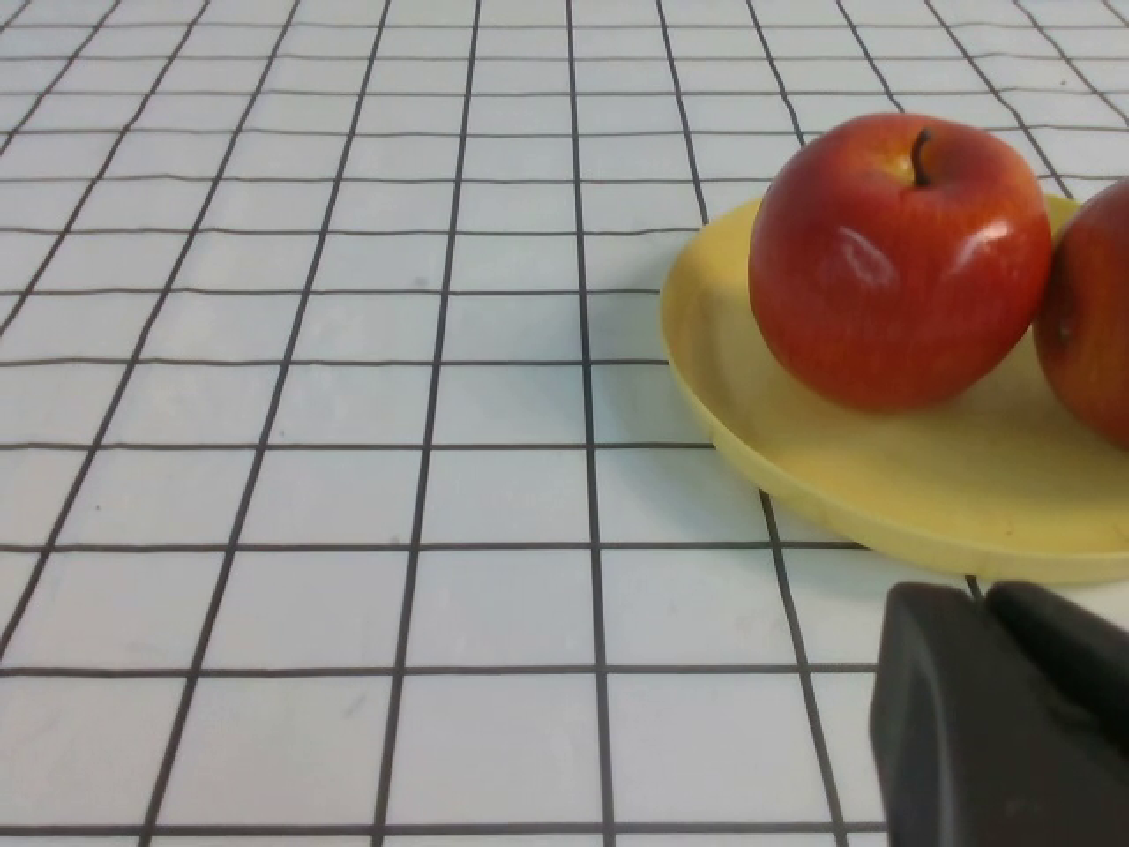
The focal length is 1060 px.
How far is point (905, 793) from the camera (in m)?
0.10
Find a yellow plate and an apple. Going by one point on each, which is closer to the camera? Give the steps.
Yellow plate: at (990, 486), depth: about 29.4 cm
Apple: at (900, 242), depth: about 26.6 cm
Depths: 26.6 < 29.4
Answer: apple
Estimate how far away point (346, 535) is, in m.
0.29
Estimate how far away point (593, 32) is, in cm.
54.5
